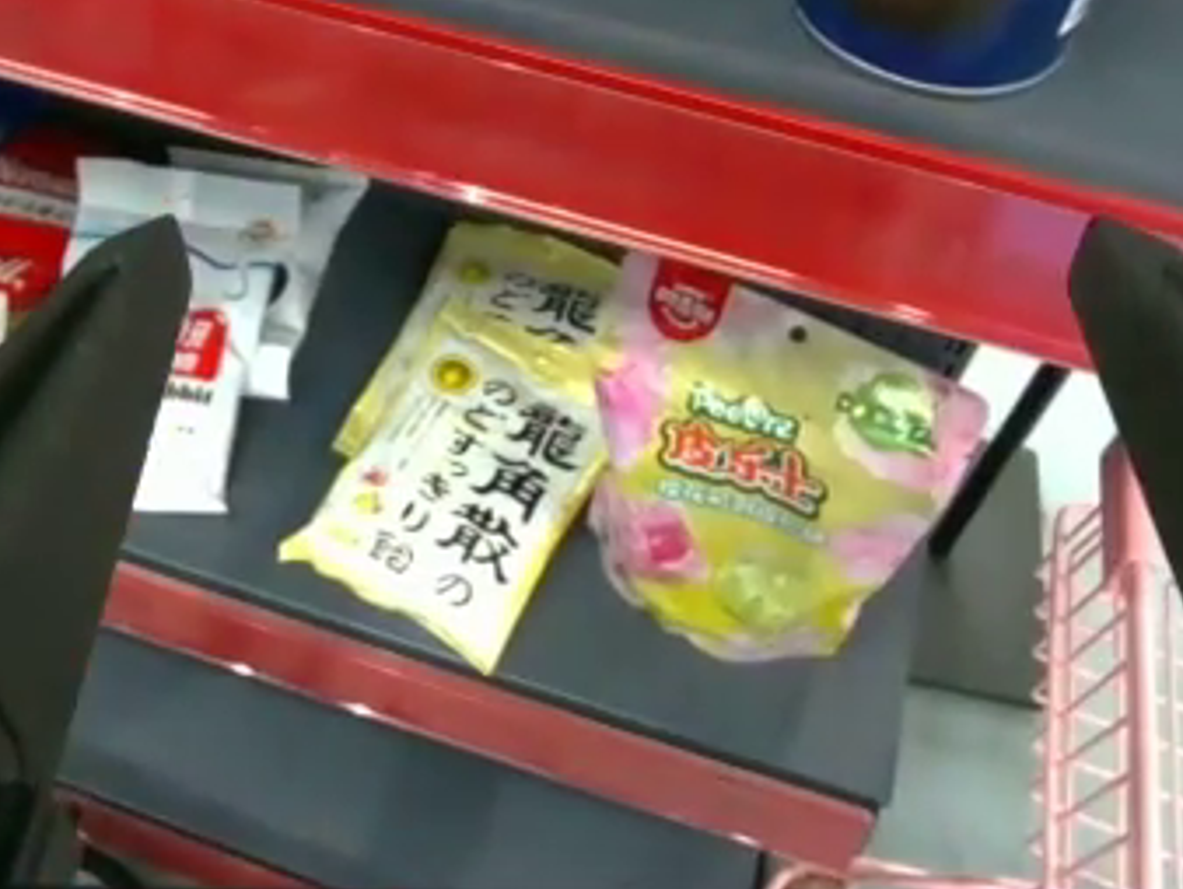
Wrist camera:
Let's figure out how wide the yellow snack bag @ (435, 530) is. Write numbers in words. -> Twelve centimetres.
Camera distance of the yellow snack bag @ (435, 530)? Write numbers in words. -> Sixty-five centimetres.
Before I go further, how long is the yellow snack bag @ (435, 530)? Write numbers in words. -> Eighteen centimetres.
